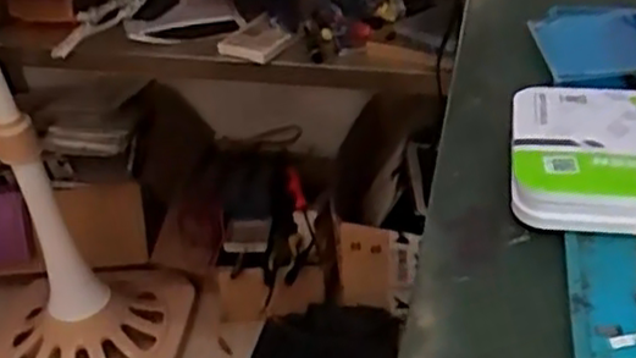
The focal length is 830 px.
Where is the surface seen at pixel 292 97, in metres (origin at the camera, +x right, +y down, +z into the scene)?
(-0.045, -0.152, 1.564)

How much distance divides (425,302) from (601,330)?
74mm

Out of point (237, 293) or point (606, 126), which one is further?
point (237, 293)

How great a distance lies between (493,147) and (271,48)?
1.979 ft

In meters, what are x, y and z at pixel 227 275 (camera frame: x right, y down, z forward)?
(-0.145, 0.158, 1.371)

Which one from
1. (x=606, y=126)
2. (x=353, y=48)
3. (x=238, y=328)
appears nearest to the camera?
(x=606, y=126)

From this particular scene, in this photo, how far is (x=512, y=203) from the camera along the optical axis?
1.266ft

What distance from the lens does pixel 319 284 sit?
52.58 inches

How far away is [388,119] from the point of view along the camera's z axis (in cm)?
132.1

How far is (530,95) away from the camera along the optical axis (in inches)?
17.06

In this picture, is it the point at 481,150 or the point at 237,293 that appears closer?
the point at 481,150

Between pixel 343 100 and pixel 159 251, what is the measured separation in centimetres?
42.5

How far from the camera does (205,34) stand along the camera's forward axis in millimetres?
1058

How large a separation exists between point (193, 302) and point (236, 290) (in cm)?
8.3

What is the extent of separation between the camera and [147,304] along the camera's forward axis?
1395 millimetres

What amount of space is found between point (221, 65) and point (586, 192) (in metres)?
0.693

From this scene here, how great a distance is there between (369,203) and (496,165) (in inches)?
37.26

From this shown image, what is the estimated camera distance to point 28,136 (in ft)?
3.661

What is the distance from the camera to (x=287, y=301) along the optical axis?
1.344m

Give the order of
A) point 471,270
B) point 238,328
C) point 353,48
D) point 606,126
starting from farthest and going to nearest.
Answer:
point 238,328, point 353,48, point 606,126, point 471,270

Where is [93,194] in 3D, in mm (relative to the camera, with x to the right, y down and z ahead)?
(-371, 28, 1434)

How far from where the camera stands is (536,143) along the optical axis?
395mm
